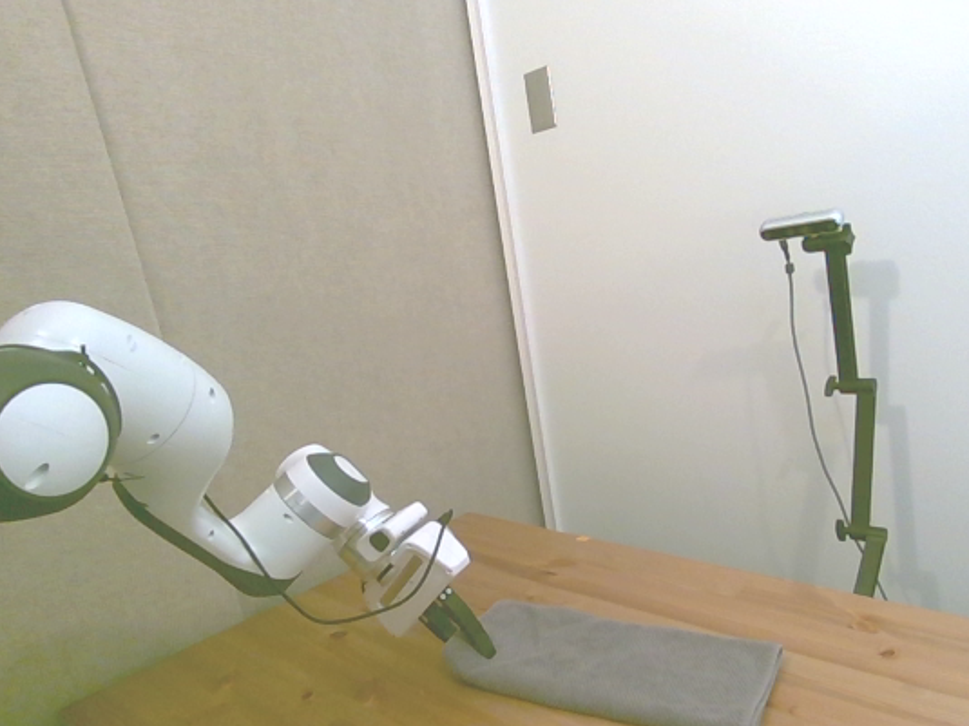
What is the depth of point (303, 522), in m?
0.788
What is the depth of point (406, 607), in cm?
91.0
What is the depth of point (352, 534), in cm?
88.4
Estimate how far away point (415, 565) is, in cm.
86.8
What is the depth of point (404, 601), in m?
0.907
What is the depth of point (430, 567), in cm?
85.1
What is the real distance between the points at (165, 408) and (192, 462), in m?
0.063
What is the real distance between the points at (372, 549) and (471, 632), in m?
0.159
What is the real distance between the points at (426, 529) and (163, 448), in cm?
32.6
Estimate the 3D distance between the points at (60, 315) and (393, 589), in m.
0.504
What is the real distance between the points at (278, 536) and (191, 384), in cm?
23.9
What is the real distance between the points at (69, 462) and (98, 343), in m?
0.127
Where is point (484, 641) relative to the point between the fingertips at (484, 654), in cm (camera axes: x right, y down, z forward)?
0.2, -2.0, -1.5
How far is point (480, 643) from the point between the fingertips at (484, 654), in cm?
2.7
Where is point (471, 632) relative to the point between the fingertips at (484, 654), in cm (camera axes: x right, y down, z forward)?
-1.3, -3.3, -2.1
